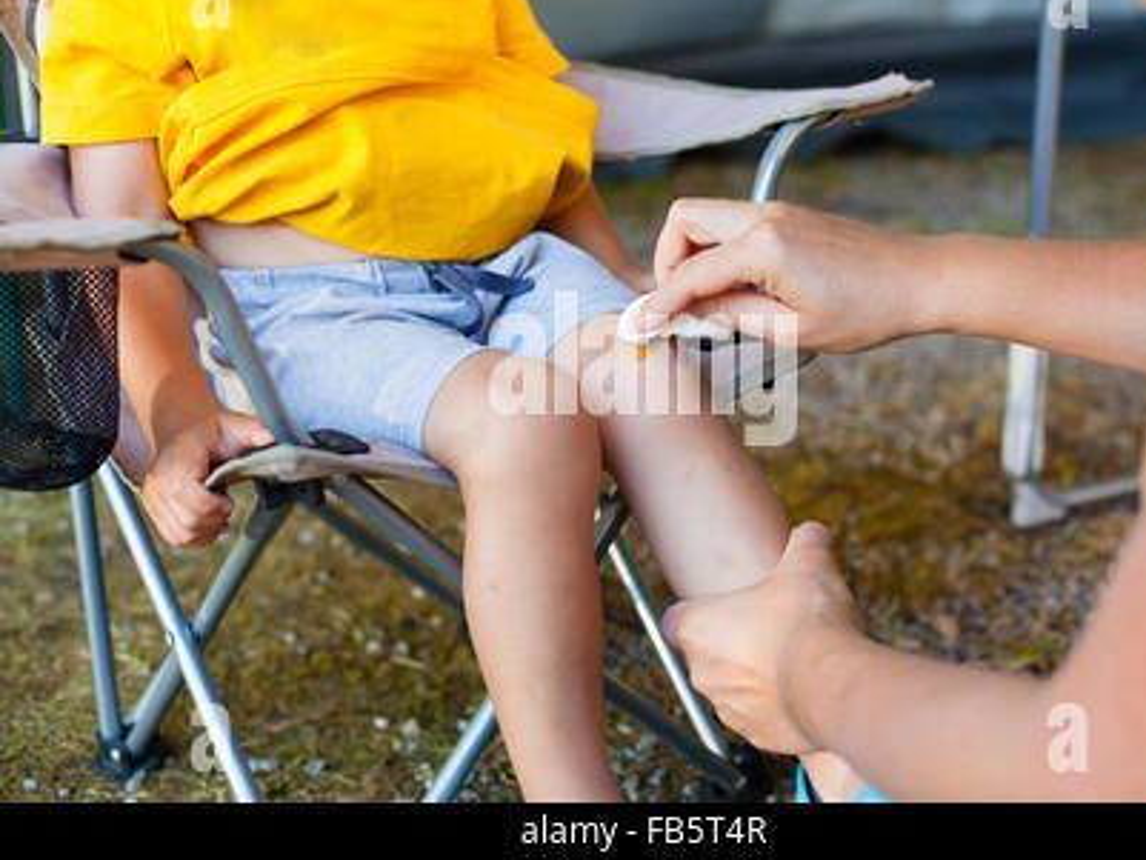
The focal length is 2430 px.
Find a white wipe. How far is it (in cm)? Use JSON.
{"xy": [670, 327], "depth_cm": 121.5}
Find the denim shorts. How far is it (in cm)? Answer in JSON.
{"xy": [410, 327], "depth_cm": 129.3}
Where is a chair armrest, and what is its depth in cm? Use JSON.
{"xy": [715, 110], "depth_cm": 148.2}
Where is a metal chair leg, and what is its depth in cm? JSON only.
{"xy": [184, 647], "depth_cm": 133.2}
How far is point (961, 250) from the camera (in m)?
1.163
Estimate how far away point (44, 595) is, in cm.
174.8
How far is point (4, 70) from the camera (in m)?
1.450
